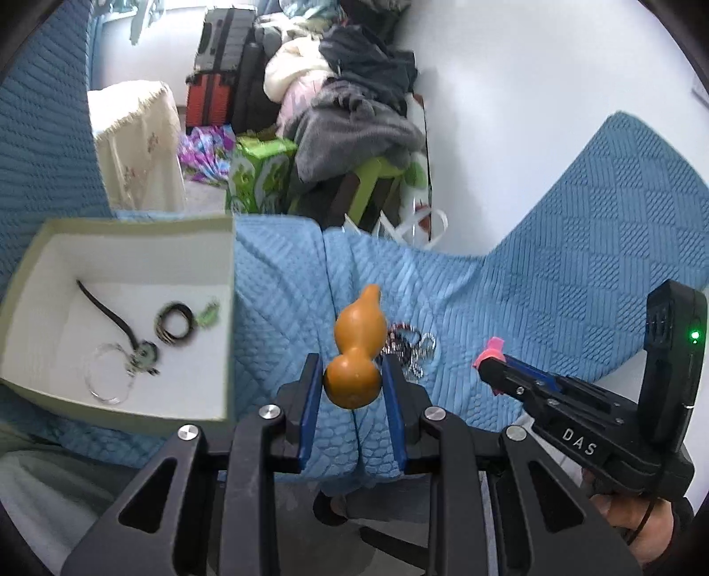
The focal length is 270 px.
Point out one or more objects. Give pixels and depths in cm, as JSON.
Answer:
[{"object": "open box", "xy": [133, 319], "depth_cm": 23.1}]

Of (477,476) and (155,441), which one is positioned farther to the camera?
(155,441)

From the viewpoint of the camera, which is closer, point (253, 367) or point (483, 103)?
point (253, 367)

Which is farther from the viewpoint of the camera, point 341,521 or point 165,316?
point 341,521

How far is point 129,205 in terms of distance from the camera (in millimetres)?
387

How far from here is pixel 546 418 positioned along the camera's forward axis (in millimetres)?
99

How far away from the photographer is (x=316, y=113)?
2.124ft

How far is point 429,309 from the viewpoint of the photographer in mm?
391

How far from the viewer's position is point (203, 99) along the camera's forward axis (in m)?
1.023

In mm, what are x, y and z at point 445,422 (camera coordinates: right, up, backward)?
(29, -40, -73)

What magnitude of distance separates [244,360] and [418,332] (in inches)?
8.77

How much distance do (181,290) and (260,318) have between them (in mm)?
101

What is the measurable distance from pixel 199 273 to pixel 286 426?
0.807 ft

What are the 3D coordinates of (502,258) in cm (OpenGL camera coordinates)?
(31.4, 7.1, -50.0)

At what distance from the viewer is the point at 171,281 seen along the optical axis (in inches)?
10.49

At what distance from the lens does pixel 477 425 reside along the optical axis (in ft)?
0.989

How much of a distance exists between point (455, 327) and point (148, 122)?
75.3cm

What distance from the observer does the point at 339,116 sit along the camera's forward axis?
611 mm
